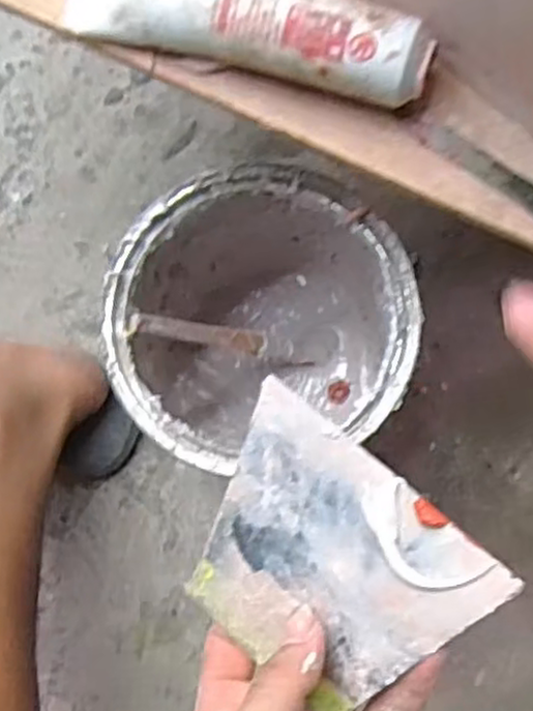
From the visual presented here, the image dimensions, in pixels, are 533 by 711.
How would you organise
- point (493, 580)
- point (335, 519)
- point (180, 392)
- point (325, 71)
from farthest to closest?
point (180, 392)
point (325, 71)
point (335, 519)
point (493, 580)

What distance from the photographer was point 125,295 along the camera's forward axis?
15.85 inches

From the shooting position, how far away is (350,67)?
0.32 meters

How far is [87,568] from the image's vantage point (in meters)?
0.59

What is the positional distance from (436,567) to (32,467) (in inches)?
12.19

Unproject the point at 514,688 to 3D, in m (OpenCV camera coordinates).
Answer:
(0.185, 0.249, 0.551)

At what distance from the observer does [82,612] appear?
58.6 centimetres

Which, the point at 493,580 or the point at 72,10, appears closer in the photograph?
the point at 493,580

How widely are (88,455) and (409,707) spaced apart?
1.161 ft

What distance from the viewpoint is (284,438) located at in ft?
0.96

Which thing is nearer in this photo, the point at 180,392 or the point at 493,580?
the point at 493,580

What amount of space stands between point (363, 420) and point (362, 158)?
0.13 m

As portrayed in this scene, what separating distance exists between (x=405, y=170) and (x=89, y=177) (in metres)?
0.36

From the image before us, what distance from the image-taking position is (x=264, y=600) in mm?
301

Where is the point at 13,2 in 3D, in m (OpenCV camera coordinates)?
(-0.120, -0.168, 0.368)

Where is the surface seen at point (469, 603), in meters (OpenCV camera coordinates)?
(0.071, 0.087, 0.259)

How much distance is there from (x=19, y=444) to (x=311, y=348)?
213 mm

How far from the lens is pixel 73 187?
62.9 cm

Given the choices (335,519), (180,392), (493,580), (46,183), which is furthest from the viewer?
(46,183)

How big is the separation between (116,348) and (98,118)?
1.023 ft

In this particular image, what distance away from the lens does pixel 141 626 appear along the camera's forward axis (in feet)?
1.89

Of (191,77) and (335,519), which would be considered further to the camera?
(191,77)

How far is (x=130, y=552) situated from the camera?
1.935 ft
